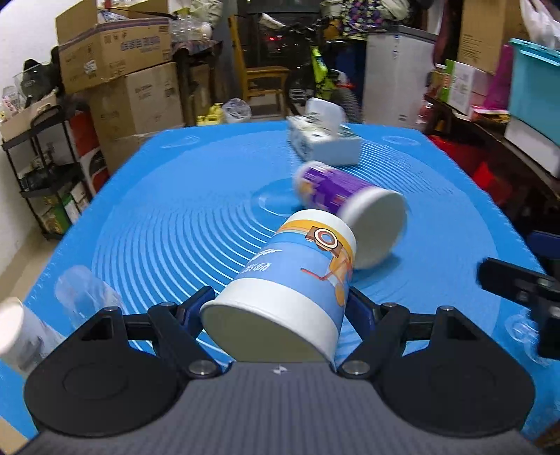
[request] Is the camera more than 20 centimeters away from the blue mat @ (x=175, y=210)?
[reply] Yes.
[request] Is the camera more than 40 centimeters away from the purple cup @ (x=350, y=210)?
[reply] No.
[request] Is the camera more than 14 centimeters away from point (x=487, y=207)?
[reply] Yes.
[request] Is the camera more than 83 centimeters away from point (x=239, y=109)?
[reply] Yes.
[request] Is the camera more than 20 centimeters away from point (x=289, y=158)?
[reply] Yes.
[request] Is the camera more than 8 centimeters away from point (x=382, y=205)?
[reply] Yes.
